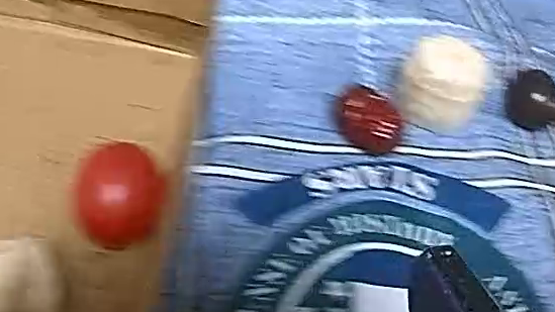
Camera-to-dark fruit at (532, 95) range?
0.23 m
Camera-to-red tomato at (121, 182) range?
0.18 m
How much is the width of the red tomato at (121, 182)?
0.03 m
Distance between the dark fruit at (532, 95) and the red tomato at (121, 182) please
0.17 m
